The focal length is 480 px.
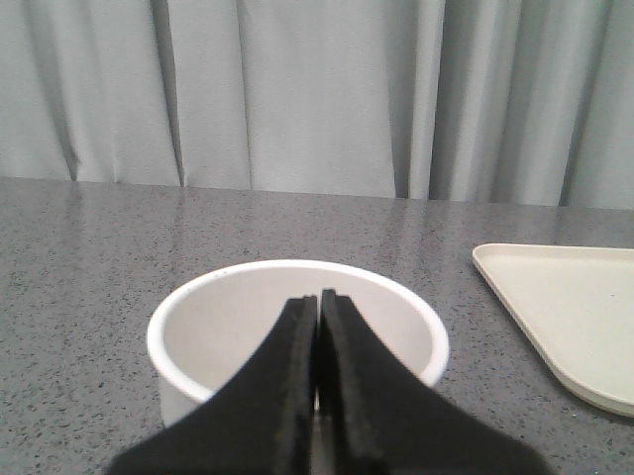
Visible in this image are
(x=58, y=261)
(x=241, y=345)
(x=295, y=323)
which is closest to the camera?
(x=295, y=323)

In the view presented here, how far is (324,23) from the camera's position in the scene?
22.52 inches

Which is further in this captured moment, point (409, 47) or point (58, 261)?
point (409, 47)

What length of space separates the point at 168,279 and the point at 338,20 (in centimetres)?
36.5

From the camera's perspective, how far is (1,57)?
0.58 meters

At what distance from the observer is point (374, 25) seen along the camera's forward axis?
570 millimetres

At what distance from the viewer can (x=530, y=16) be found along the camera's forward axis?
0.60 meters

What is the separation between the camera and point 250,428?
62 mm

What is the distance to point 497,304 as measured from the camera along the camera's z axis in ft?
1.19

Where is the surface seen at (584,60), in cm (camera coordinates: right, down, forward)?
(32.4, -18.8, 59.5)

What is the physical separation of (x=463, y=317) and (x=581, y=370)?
7.8 cm

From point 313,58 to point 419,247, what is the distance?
0.27 metres

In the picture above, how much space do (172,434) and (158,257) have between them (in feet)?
1.22

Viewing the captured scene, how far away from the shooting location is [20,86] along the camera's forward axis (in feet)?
1.93

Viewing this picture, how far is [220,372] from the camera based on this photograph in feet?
0.61

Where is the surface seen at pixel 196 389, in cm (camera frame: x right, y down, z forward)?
(-3.1, 4.5, 12.6)

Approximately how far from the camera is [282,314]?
10.5 cm

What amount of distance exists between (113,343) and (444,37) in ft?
1.73

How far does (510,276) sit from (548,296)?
0.119 feet

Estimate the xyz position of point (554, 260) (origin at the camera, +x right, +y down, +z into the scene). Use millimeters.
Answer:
(213, 41, 440)

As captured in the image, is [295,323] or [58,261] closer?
[295,323]

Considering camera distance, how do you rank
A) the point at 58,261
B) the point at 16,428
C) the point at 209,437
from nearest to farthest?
the point at 209,437, the point at 16,428, the point at 58,261

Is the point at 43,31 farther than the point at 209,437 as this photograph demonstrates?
Yes
